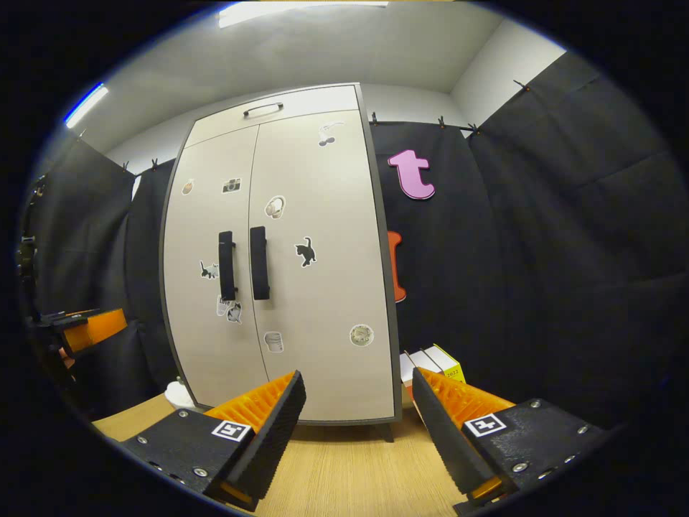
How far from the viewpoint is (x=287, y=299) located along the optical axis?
41.8 centimetres

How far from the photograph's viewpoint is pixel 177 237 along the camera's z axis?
1.449ft

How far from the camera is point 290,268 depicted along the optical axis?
42.3 cm

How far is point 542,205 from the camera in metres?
0.553

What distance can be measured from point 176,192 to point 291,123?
357mm

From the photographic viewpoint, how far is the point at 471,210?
83.4 centimetres

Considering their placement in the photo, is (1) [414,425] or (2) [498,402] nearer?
(2) [498,402]

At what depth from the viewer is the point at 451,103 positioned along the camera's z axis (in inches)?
53.70

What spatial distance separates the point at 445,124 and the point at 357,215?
41.02 inches

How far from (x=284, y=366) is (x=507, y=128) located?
121.5 cm

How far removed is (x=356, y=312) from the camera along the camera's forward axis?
0.416m

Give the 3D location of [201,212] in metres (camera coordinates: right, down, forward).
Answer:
(-0.333, -0.124, 0.446)

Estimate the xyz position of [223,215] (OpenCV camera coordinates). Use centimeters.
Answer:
(-26.3, -10.8, 44.0)

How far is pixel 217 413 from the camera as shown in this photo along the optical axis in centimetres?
7.6

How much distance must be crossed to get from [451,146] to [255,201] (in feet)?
3.170

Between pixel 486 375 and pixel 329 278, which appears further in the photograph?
pixel 486 375

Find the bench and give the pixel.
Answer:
(352, 474)
